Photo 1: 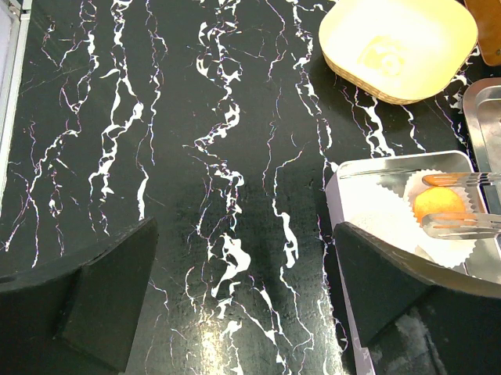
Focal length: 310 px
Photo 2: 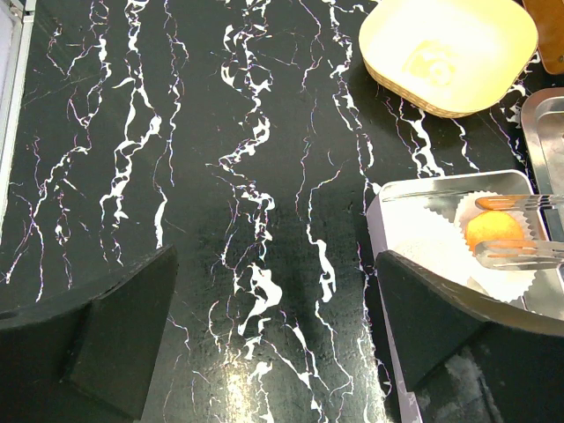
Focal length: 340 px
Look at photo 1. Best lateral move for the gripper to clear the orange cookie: left.
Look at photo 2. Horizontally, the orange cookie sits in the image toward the right.
